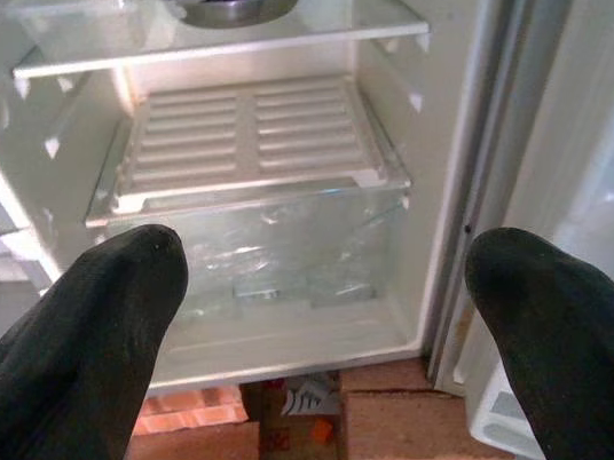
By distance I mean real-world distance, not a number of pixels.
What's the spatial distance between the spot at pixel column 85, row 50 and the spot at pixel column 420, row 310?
0.465 m

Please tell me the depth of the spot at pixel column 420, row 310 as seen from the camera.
0.588 m

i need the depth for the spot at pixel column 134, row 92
0.676 m

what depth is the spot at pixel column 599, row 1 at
0.243 m

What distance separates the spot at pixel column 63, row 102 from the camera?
0.487 m

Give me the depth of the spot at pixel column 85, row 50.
0.405 m

